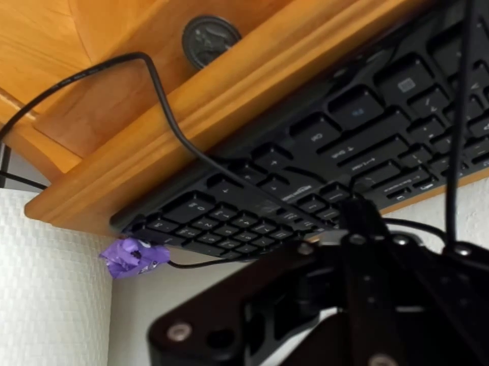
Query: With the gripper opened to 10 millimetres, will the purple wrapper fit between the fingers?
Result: no
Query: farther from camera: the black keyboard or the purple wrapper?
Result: the purple wrapper
